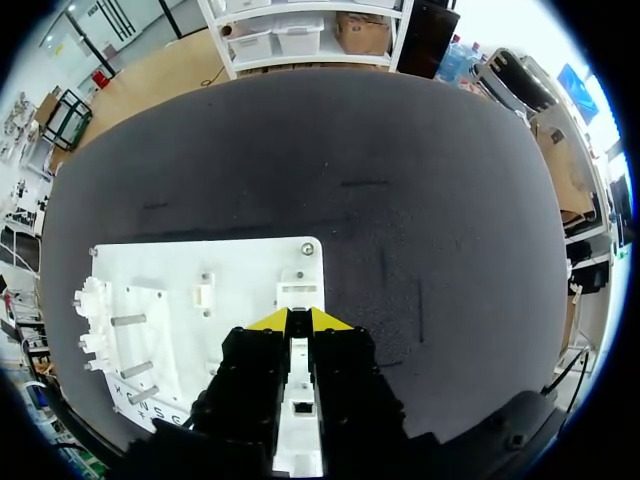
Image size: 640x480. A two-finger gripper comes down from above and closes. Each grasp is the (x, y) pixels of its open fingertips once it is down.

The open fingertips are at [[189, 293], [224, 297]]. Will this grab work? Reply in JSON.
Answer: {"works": true}

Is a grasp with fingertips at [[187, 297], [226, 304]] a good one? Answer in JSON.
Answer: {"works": true}

